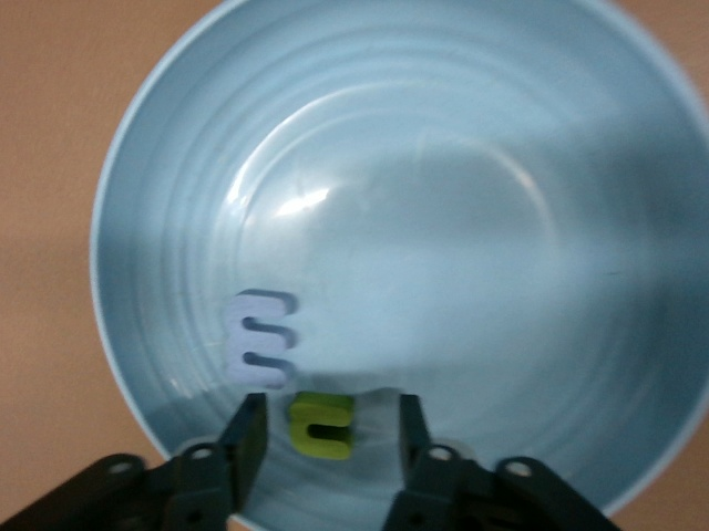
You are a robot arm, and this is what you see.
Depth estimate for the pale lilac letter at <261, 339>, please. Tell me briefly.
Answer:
Close to 159 mm.
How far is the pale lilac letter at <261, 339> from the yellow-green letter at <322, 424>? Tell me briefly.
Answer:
It's about 42 mm.
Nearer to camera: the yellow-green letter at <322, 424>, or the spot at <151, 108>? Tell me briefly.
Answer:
Should be the spot at <151, 108>.
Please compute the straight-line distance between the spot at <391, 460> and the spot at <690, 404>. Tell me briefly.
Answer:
Around 101 mm, point to point.
